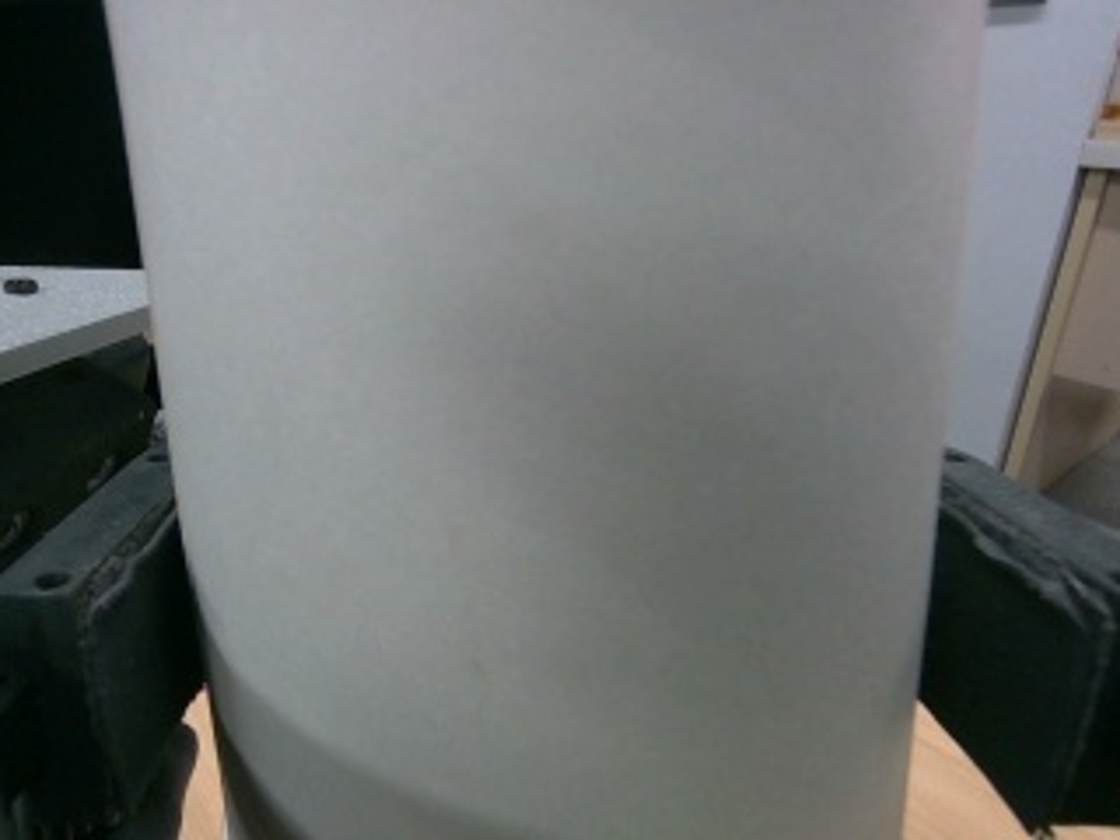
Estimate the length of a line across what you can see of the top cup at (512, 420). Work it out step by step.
Real size ≈ 6.7 cm
Edge pixels: (169, 420), (943, 420)
Size in pixels = 943 - 169 = 774 px
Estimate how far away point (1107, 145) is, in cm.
115.3
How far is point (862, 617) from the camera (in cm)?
6.3
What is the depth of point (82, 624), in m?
0.062
